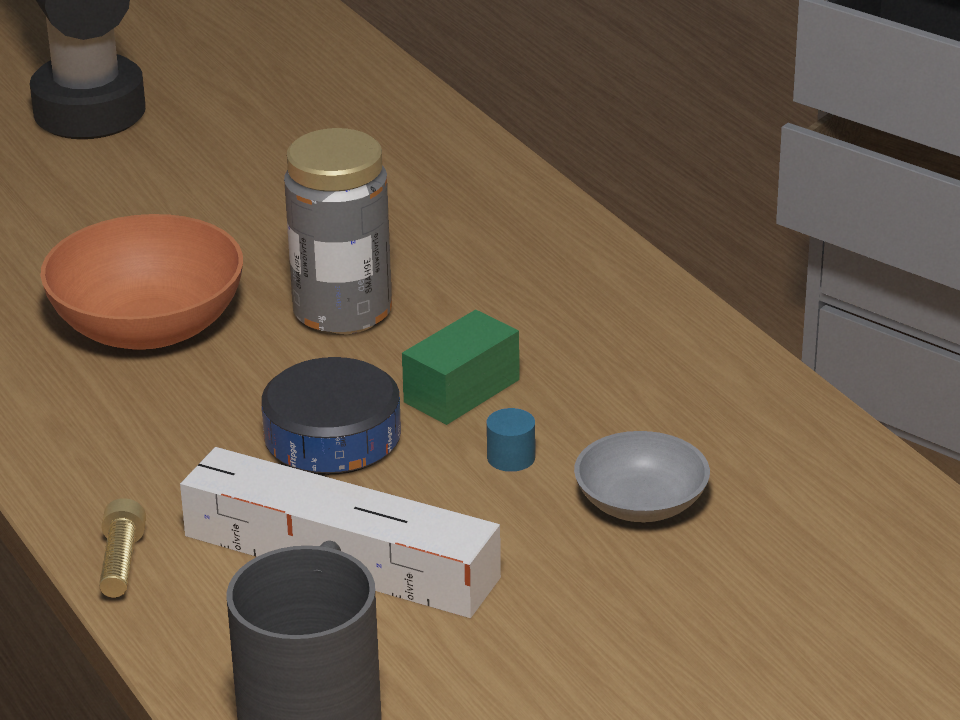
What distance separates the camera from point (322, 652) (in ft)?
4.210

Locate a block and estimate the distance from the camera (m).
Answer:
[460, 366], 1.575 m

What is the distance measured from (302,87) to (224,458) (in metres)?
0.548

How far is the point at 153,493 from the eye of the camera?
5.034 ft

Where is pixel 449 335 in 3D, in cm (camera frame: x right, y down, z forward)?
(-1.9, -1.5, 160.2)

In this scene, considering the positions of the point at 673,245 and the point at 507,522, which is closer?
the point at 507,522

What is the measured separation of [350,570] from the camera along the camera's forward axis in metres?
1.333

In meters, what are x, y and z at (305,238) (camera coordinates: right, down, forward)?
(-0.112, -0.078, 1.638)

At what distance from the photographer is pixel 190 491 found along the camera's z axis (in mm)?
1476

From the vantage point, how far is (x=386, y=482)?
1540mm

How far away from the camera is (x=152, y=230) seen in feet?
5.656

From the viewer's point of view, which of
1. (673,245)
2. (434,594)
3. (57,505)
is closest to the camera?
(434,594)

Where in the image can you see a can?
[331,415]

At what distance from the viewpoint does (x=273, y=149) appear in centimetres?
189.1

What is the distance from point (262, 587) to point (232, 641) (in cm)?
4.3

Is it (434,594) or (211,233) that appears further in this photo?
(211,233)

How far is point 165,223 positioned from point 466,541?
0.409 m

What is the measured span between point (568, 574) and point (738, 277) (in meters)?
1.881

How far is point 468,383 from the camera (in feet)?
5.211
